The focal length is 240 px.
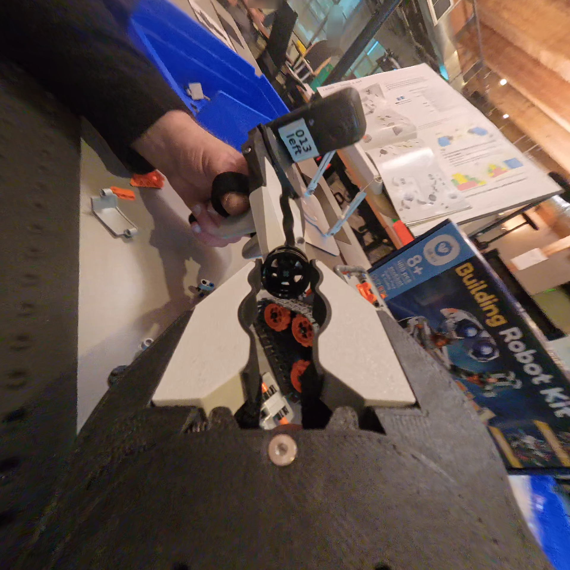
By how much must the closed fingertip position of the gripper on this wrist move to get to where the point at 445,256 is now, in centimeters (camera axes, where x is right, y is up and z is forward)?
(23.6, 2.8, 19.9)

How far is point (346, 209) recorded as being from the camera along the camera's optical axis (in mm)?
517

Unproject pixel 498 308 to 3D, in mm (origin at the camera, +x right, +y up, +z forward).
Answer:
(275, -30, 308)

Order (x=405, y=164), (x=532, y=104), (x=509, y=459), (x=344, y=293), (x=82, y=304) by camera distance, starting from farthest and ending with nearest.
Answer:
1. (x=532, y=104)
2. (x=405, y=164)
3. (x=509, y=459)
4. (x=82, y=304)
5. (x=344, y=293)

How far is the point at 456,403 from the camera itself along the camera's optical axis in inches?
2.46

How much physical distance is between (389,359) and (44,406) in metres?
0.185

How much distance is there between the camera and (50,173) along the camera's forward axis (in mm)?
205

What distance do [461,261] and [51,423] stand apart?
1.461ft

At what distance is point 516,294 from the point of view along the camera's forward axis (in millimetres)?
1058

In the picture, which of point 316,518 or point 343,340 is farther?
point 343,340

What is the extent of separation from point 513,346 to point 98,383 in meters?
0.436

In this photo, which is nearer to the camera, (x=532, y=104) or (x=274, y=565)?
(x=274, y=565)

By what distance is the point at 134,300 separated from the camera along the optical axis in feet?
0.708

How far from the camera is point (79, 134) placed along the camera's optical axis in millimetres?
252

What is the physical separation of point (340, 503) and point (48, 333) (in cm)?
19.4

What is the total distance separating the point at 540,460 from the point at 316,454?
406 millimetres

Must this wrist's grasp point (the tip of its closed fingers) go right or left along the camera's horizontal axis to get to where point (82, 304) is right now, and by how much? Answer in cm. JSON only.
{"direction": "left", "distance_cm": 16.0}

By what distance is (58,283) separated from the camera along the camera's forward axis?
0.559ft

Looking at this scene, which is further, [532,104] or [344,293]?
[532,104]

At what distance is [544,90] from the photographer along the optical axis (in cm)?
414.9

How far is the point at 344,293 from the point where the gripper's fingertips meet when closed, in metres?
0.059

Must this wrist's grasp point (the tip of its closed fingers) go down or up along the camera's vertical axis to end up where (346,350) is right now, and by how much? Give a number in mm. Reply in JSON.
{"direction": "down", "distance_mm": 36}

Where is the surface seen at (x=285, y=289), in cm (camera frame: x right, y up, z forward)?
(0.0, -0.3, 14.8)

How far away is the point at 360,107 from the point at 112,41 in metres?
0.242

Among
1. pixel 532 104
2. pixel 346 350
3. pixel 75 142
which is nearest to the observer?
pixel 346 350

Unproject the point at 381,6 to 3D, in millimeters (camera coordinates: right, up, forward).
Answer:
(350, 1006, 863)

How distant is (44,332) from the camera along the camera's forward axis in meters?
0.151
